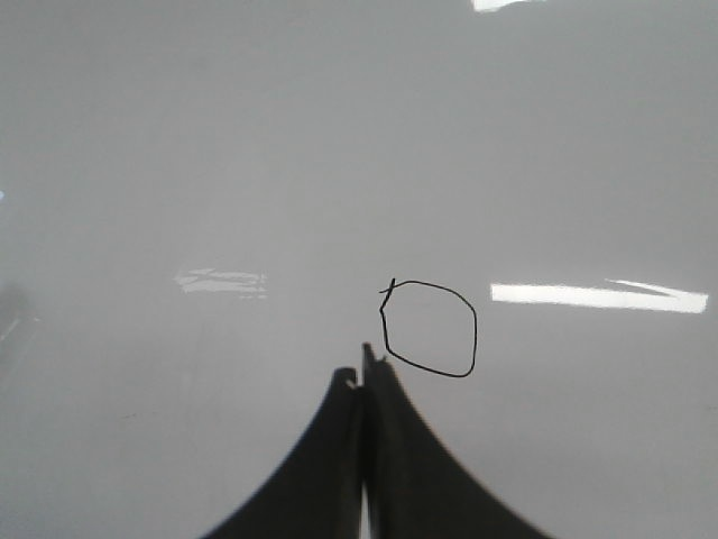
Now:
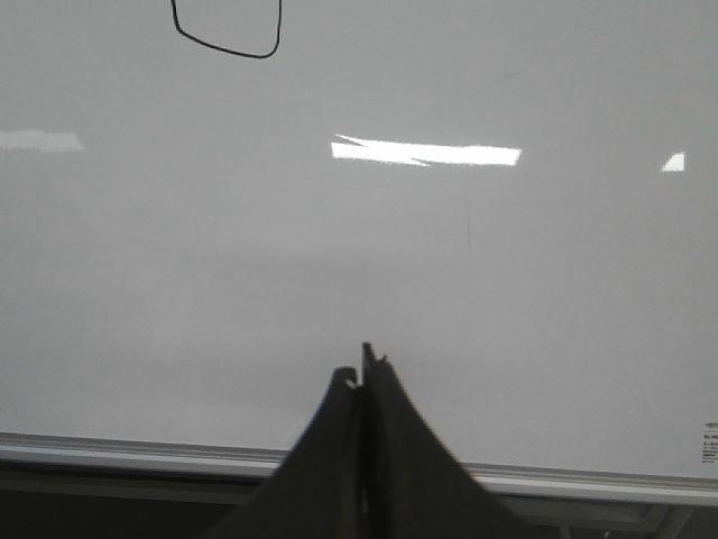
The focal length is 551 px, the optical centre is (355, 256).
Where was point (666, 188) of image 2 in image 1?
out of view
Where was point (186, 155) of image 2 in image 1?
hidden
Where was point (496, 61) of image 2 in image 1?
[698, 396]
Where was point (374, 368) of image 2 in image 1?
on the gripper
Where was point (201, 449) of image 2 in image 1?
out of view
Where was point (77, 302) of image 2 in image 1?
out of view
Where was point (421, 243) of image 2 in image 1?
out of view
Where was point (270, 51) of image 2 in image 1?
[467, 371]
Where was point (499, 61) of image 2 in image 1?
[701, 397]
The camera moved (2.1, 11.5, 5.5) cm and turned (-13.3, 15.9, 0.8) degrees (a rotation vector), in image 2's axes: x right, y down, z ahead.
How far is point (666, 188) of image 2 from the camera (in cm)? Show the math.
In image 1: out of view, so can't triangulate
Estimated depth: about 33.7 cm
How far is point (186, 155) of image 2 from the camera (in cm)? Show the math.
In image 1: hidden, so can't triangulate
Estimated depth: about 34.4 cm
